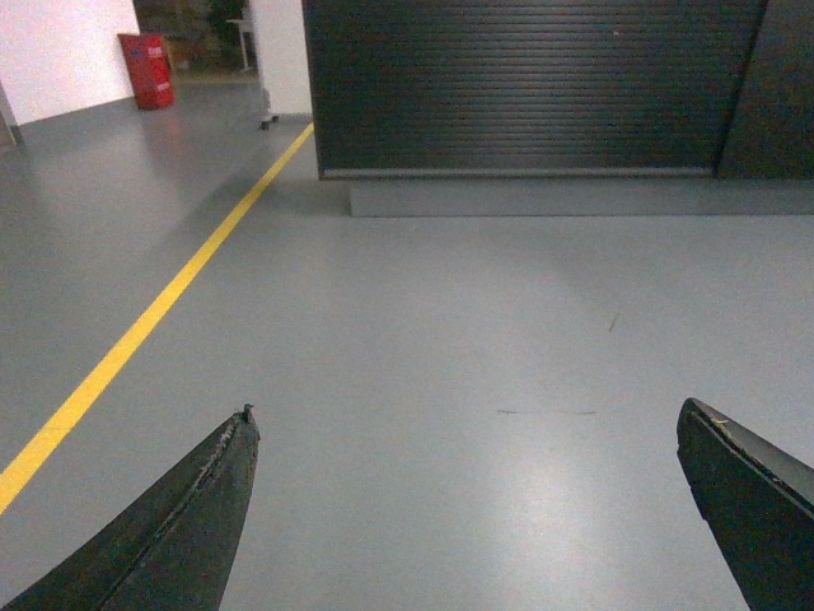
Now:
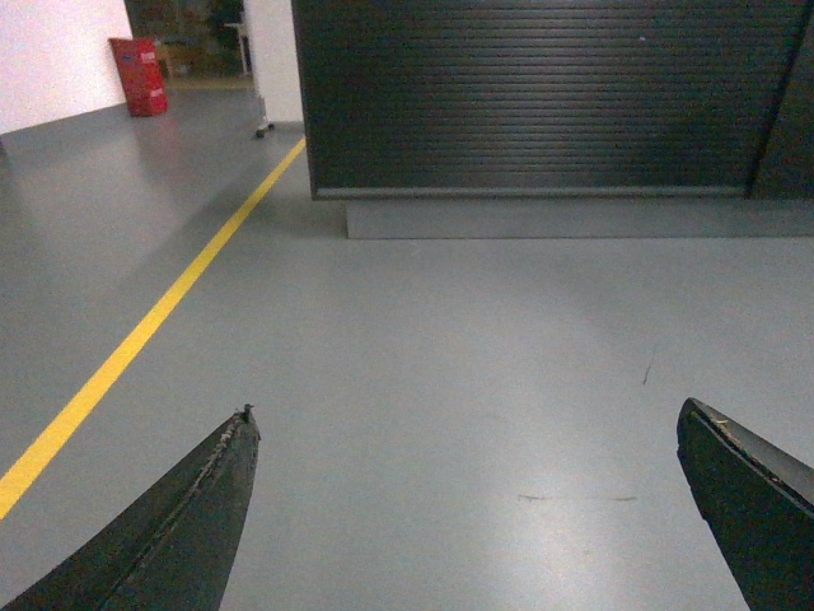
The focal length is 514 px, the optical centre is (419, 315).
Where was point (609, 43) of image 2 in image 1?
[587, 37]
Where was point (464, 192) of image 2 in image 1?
[457, 173]
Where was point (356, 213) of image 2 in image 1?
[359, 193]
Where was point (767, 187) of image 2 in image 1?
[732, 168]
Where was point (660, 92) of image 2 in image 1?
[633, 81]
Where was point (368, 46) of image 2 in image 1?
[370, 40]
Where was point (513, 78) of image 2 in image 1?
[500, 68]
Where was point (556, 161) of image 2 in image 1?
[540, 144]
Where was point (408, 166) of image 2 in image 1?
[406, 149]
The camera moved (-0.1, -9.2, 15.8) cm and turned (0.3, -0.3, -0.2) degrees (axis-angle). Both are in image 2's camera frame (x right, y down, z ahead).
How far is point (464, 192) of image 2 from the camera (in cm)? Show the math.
Same point in image 1: (457, 173)
Lens distortion: small
Corrected for the turn = (457, 173) rotated by (-0.3, 0.3, 0.2) degrees = (460, 176)
Disparity in y = 176 - 192 = -16 px
Pixels from centre = 176 - 315 = -139 px
Depth = (focal length * move down - pixels from centre * move ahead) / disparity = (514 * (-9.2) - (-139) * 15.8) / (-16) = (-4728.8 - (-2196.2)) / (-16) = -2532.6 / (-16) = 158.3 cm
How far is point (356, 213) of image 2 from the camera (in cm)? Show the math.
Same point in image 1: (359, 193)
Lens distortion: small
Corrected for the turn = (359, 193) rotated by (-0.3, 0.3, 0.2) degrees = (362, 196)
Disparity in y = 196 - 213 = -17 px
Pixels from centre = 196 - 315 = -119 px
Depth = (focal length * move down - pixels from centre * move ahead) / disparity = (514 * (-9.2) - (-119) * 15.8) / (-17) = (-4728.8 - (-1880.2)) / (-17) = -2848.6 / (-17) = 167.6 cm
